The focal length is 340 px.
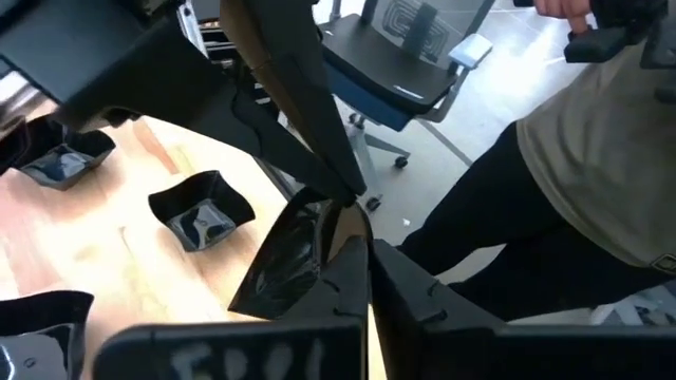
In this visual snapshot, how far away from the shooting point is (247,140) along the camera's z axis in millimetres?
91

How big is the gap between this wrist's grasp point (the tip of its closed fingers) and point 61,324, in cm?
32.0

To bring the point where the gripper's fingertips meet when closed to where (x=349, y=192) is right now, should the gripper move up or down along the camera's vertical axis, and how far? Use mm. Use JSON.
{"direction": "up", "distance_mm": 19}

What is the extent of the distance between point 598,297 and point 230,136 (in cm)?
89.1

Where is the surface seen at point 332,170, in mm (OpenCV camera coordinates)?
(-3, -7, 107)

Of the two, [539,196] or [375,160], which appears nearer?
[539,196]

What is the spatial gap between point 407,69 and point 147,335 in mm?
1485

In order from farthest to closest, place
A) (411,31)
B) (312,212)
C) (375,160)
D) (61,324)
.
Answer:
1. (375,160)
2. (411,31)
3. (61,324)
4. (312,212)

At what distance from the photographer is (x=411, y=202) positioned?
1.766m

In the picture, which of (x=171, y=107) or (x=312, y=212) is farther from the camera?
(x=312, y=212)

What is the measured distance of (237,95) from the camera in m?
0.085

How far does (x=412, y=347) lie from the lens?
6.4 centimetres

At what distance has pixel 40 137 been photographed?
37.4 cm

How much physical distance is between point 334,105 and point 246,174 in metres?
0.389

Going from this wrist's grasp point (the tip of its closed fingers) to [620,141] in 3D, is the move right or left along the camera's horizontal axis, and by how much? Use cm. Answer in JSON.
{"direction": "right", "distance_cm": 44.8}

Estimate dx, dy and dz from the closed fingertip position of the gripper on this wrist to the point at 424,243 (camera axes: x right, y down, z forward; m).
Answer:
(0.250, 0.138, 0.965)

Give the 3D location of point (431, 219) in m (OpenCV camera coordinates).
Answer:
(0.274, 0.078, 1.040)

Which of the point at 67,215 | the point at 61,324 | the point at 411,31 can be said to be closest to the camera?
the point at 61,324

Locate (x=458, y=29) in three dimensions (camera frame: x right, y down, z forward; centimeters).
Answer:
(48.6, -67.9, 140.3)

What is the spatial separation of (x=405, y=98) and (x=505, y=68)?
2.675 meters

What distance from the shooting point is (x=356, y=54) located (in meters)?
1.337

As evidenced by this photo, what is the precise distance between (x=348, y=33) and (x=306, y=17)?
1.479 meters

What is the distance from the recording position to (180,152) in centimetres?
45.5

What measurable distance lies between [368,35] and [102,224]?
4.559 feet

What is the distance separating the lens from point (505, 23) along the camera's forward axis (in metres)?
4.190

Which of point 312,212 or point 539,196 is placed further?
point 539,196

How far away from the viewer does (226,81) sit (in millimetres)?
83
